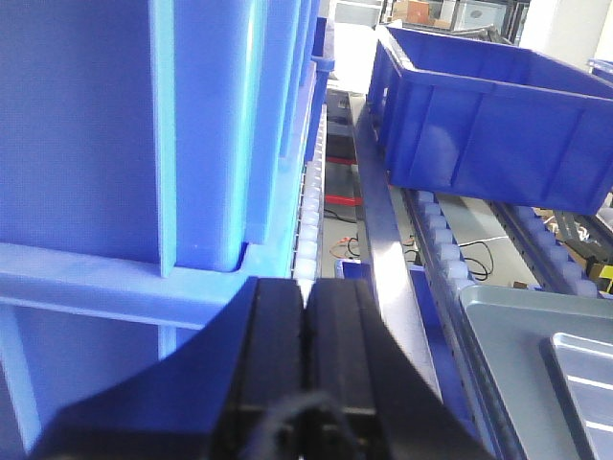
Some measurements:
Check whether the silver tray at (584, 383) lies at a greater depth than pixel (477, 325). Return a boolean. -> false
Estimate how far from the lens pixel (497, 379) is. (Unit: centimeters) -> It's 37.0 centimeters away.
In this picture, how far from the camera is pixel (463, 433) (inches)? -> 2.6 inches, roughly.
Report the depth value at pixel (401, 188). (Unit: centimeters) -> It's about 73.9 centimeters away.
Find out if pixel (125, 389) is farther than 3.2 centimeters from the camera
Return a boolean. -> true
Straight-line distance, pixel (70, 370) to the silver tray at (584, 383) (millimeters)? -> Close to 369 millimeters.
